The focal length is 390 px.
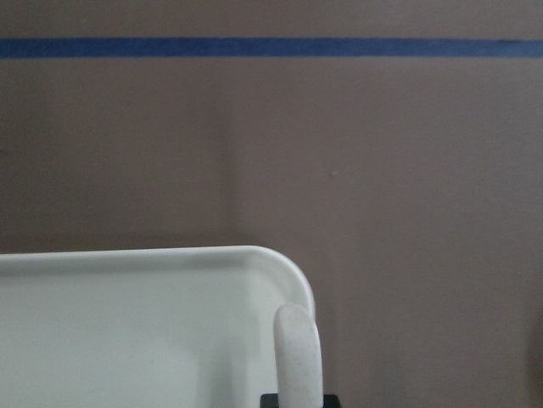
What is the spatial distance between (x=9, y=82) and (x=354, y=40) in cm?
17.8

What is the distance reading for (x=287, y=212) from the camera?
0.675 ft

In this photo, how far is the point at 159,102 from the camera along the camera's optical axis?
0.202 metres

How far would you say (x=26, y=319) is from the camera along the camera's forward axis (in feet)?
0.615

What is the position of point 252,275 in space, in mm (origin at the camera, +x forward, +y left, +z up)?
(198, 10, -35)

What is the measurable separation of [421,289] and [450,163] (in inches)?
2.76

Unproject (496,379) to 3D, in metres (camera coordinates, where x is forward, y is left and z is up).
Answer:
(0.211, -0.121, -0.093)

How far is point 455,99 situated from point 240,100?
0.386 ft

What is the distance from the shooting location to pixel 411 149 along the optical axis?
0.701 ft

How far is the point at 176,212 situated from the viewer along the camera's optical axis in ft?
0.657

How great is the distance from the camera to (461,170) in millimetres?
216

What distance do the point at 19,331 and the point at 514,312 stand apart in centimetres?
25.4

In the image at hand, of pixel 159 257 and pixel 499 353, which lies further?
pixel 499 353

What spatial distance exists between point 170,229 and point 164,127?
2.03 inches

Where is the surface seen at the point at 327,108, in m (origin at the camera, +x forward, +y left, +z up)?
(0.210, -0.030, 0.052)

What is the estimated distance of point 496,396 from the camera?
0.211m

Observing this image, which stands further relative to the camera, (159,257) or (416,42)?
(416,42)

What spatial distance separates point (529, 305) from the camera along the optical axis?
8.46 inches

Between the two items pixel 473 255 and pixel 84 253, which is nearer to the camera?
pixel 84 253

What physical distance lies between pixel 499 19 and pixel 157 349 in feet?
0.838

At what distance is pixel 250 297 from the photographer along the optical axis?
0.649ft
